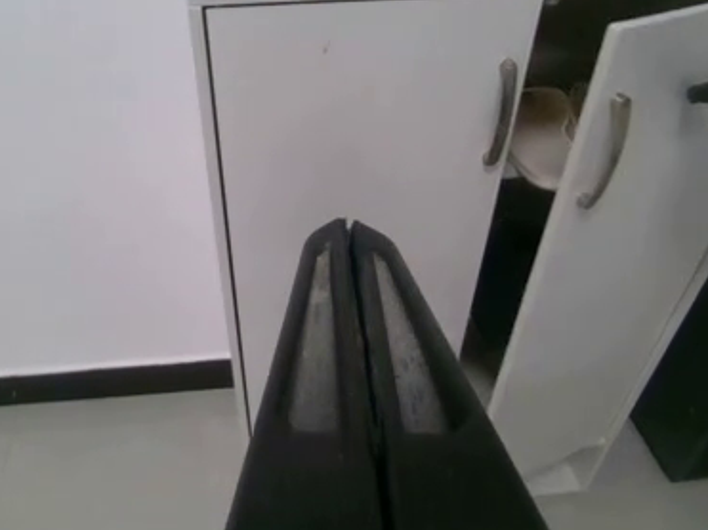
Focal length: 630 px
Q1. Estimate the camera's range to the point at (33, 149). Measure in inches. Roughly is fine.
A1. 25 inches

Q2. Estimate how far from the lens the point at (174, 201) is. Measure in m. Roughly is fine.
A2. 0.71 meters

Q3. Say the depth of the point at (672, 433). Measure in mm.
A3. 842 millimeters

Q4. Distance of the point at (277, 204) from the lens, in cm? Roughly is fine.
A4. 44 centimeters

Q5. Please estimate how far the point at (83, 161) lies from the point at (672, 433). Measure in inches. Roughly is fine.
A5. 31 inches

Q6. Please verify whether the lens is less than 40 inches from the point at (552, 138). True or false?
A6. True

